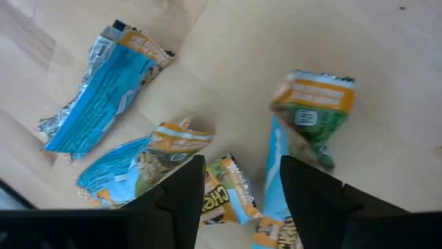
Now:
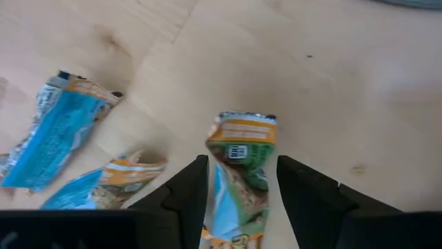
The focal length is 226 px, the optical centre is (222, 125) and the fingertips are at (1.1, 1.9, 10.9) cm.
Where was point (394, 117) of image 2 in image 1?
out of view
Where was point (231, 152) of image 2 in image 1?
[299, 118]
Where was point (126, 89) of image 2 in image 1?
[177, 50]
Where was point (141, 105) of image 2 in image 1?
[192, 68]
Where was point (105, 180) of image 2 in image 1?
[153, 145]
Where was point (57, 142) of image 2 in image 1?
[104, 104]
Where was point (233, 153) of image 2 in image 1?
[301, 118]
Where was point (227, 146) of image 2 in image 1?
[295, 110]
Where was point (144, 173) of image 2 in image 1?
[192, 142]
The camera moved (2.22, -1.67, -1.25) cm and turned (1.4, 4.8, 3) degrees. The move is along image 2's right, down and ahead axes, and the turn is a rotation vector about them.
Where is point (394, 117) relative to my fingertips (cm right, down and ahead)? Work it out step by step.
Match in image 1: out of view, so can't triangulate
Depth by eye ≈ 12.4 cm
Right of the camera ≈ 9.6 cm
Down from the camera ≈ -0.4 cm
Offset = (right, down, depth) - fingertips = (9.6, -0.4, 12.4) - (1.1, 1.9, 10.9) = (8.5, -2.3, 1.5) cm
Between the fingers? no
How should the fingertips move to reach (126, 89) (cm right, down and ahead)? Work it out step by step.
Match in image 1: (177, 50)
Lens distortion: small
Corrected for the turn = (177, 50) rotated by (-1.4, -4.8, -3) degrees = (154, 58)
Disparity in y = 58 - 89 = -31 px
Pixels from centre = 58 - 125 = -67 px
Depth = (focal length · move down - pixels from centre · move ahead) / disparity = (226 · (-1.67) - (-67) · (-1.25)) / (-31) = (-377.42 - 83.75) / (-31) = -461.17 / (-31) = 14.9 cm
Right of the camera = (x - centre x) · depth / focal length = (126 - 222) · 14.9 / 226 = -6.3 cm
Down from the camera = (y - centre y) · depth / focal length = (89 - 125) · 14.9 / 226 = -2.4 cm
Offset = (right, down, depth) - fingertips = (-6.3, -2.4, 14.9) - (1.1, 1.9, 10.9) = (-7.4, -4.3, 4.0) cm
Between the fingers? no
